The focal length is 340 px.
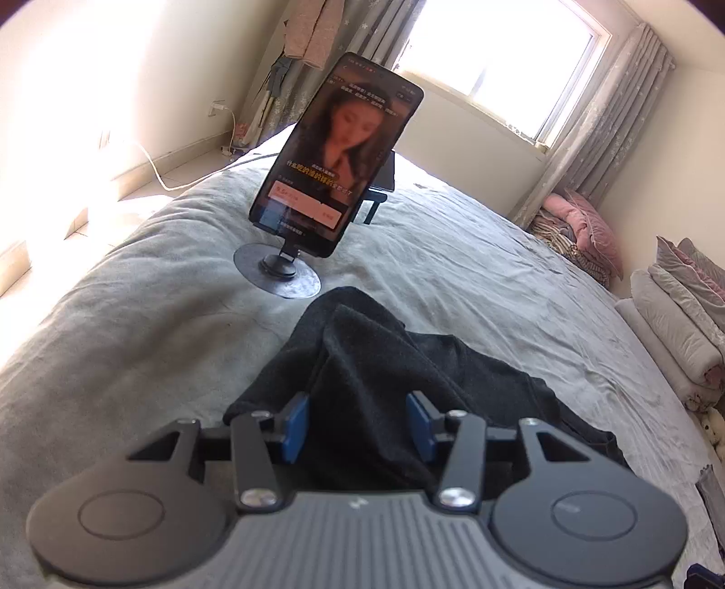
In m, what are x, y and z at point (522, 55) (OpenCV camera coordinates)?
(1.183, -1.887, 1.640)

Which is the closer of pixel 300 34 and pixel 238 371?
pixel 238 371

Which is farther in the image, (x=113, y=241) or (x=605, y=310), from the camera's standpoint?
(x=605, y=310)

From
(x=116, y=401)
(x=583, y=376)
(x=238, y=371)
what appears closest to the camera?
(x=116, y=401)

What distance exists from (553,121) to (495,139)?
0.59m

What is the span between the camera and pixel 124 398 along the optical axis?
13.1cm

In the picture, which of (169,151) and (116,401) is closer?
(116,401)

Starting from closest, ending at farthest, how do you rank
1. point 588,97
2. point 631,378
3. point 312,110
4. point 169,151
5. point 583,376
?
point 312,110
point 583,376
point 631,378
point 169,151
point 588,97

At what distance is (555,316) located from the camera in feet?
1.96

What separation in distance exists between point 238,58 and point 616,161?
2.70 metres

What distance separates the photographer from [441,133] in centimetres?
195.6

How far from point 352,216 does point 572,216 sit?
84.48 inches

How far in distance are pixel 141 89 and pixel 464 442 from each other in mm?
1307

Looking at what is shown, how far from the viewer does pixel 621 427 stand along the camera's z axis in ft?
1.25

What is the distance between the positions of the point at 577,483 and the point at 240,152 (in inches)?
85.04

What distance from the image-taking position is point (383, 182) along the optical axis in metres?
0.51

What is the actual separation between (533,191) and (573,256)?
617 mm

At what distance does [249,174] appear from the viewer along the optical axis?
1.338 ft

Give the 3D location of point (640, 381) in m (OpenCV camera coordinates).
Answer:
(0.724, 0.158, 0.625)

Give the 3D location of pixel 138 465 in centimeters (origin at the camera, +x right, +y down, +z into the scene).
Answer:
(-5.1, 3.5, 6.2)

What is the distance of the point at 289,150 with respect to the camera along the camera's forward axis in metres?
0.23

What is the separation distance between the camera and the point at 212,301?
21.8 centimetres

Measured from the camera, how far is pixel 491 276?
0.58m
